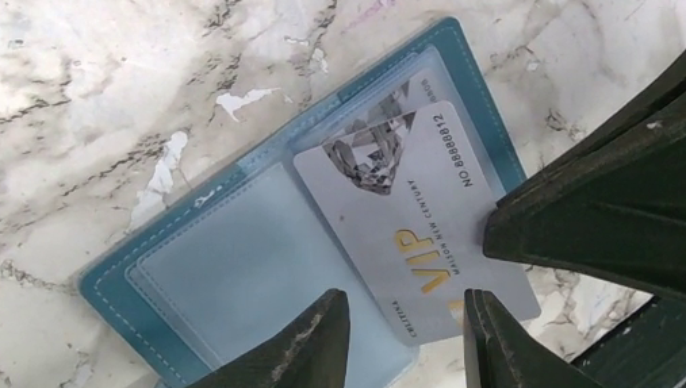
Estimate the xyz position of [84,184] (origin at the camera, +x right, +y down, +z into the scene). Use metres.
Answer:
(-0.072, -0.002, 0.181)

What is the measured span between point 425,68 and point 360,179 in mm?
56

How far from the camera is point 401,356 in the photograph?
23.5cm

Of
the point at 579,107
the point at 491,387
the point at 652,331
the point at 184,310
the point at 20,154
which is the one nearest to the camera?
the point at 491,387

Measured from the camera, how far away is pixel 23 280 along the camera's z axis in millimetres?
177

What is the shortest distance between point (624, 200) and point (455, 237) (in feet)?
0.191

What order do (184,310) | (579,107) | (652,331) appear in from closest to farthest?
(184,310), (579,107), (652,331)

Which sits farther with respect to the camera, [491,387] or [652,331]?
[652,331]

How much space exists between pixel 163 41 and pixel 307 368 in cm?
12.6

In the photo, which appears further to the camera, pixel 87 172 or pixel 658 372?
pixel 658 372

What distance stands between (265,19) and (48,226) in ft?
0.294

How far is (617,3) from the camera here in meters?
0.273

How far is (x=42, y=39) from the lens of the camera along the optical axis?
0.173 meters

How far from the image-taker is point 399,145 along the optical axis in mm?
192

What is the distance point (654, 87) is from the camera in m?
0.155

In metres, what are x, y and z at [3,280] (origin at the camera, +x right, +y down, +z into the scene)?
(-0.091, 0.024, 0.174)

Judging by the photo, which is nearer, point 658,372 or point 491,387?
point 491,387

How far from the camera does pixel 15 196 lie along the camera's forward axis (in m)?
0.174

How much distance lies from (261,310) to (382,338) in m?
0.052

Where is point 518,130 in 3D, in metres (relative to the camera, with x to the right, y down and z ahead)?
(0.078, -0.028, 0.253)

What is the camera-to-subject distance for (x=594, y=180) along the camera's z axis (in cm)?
15.2

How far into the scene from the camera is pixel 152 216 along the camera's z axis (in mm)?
190

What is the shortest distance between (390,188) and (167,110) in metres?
0.072
